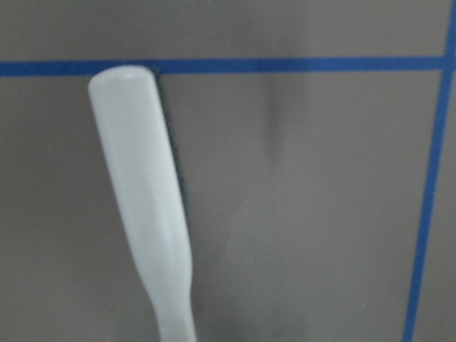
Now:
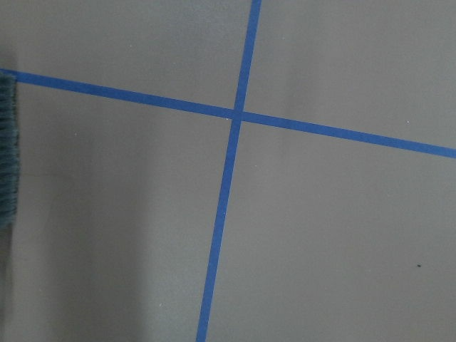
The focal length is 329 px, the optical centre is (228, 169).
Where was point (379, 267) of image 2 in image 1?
out of view
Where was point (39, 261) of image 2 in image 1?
[215, 289]
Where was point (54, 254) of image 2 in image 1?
[230, 279]
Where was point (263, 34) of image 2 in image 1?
out of view
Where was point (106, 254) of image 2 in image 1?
[286, 269]
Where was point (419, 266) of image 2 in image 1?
out of view
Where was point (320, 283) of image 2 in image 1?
out of view
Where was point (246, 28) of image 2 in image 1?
out of view
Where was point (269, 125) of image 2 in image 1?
out of view
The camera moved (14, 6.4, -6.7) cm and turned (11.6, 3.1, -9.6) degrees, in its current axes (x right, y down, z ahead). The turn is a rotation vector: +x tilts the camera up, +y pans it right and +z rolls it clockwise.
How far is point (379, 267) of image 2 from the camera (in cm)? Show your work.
Same point in image 1: out of view, so can't triangulate
Depth by eye ≈ 36.8 cm
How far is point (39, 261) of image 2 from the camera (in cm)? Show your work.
Same point in image 1: (215, 289)
Lens distortion: small
Corrected for the turn = (215, 289) rotated by (-11.6, -3.1, 9.6) degrees = (167, 366)
Shift in x = 167 − 39 = 128 px
Pixels from centre = 167 − 228 = -61 px
Depth = (focal length × move right − pixels from centre × move ahead) / shift = (329 × 14 − (-61) × (-6.7)) / 128 = (4606 − 408.7) / 128 = 4197.3 / 128 = 32.8 cm
